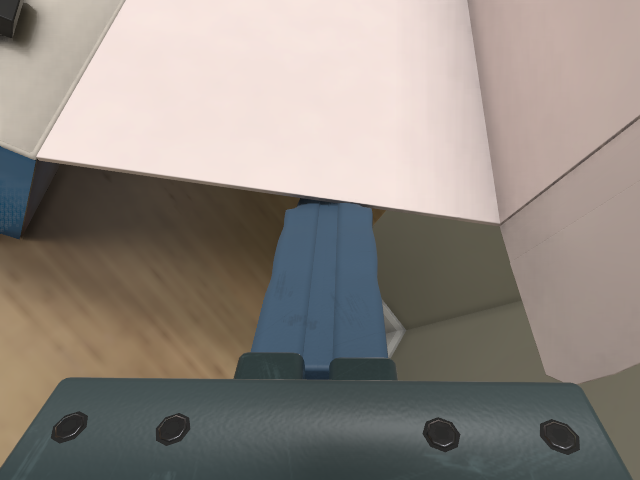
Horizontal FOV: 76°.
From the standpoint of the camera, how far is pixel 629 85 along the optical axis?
0.096 meters

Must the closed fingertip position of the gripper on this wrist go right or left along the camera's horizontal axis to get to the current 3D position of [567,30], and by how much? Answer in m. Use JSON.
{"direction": "right", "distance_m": 0.068}

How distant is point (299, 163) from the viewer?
13.6 cm

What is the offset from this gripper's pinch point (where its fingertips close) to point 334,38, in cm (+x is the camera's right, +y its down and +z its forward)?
(0.1, -6.0, 0.4)

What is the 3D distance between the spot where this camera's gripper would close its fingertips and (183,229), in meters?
0.100

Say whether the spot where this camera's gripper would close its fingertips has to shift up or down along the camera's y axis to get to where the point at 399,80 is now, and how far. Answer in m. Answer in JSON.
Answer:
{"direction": "up", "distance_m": 0.039}

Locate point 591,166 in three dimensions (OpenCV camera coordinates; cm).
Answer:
(6.8, -1.8, 10.3)

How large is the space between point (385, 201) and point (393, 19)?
99 mm

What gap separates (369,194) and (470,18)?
115 mm

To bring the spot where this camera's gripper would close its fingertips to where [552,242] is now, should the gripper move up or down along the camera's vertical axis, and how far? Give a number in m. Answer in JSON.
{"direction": "down", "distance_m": 0.024}

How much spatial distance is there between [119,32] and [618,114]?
167 mm

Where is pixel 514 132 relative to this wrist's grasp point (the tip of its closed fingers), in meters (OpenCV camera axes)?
(0.059, -0.012, -0.030)

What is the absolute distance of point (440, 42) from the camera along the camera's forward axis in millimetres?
177

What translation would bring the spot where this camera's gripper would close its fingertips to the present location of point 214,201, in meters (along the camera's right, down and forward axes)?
(-0.067, 0.001, 0.077)

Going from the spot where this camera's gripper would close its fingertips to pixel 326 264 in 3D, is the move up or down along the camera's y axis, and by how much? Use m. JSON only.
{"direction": "down", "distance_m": 0.030}

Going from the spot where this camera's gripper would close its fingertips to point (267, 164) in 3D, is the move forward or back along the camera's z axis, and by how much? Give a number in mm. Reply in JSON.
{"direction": "back", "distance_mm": 32}

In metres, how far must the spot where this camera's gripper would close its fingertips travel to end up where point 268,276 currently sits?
0.100

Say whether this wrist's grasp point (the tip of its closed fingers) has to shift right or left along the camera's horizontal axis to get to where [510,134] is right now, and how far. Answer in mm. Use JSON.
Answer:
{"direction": "right", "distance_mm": 59}

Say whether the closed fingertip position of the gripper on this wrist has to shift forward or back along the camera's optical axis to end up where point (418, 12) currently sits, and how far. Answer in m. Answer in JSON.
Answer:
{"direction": "forward", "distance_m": 0.020}

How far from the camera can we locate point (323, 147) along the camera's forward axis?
14.1 cm
